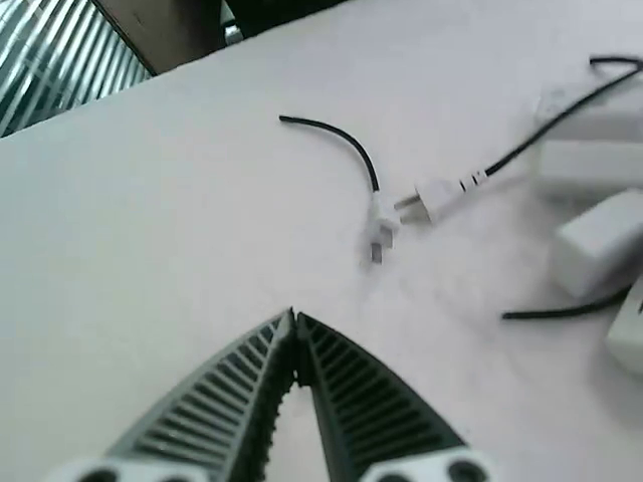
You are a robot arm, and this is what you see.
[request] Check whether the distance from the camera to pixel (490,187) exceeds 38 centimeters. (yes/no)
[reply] No
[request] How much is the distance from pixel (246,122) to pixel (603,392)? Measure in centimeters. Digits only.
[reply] 28.6
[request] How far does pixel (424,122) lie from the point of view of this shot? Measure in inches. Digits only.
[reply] 10.9
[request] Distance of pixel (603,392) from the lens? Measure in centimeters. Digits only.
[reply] 17.5
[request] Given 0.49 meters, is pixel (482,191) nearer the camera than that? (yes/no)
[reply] Yes
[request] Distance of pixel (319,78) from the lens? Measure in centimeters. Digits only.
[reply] 33.9
